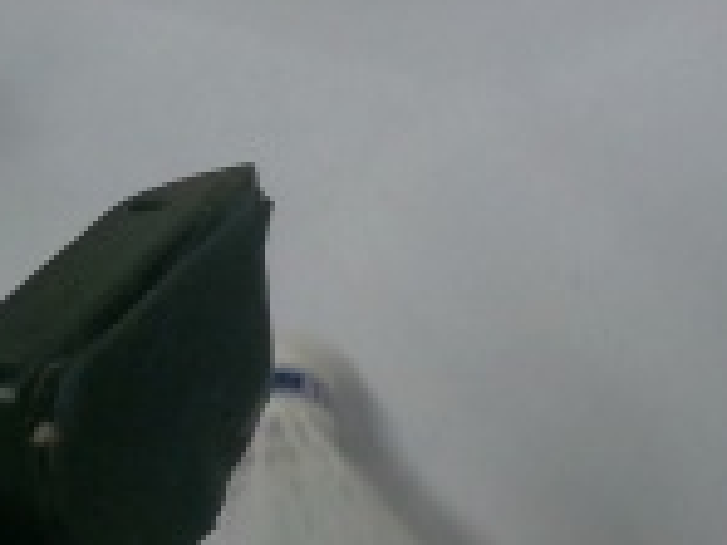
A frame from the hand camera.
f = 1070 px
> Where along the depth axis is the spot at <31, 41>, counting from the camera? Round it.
30 centimeters, roughly.
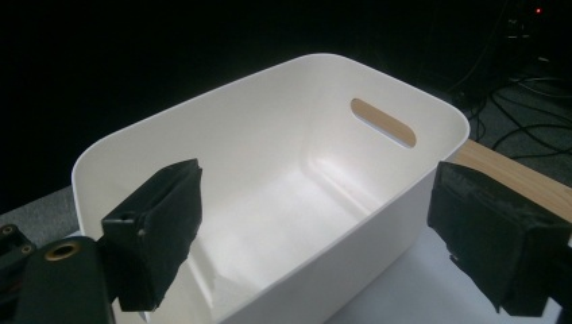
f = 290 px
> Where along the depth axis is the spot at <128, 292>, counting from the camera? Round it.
6 centimeters, roughly.
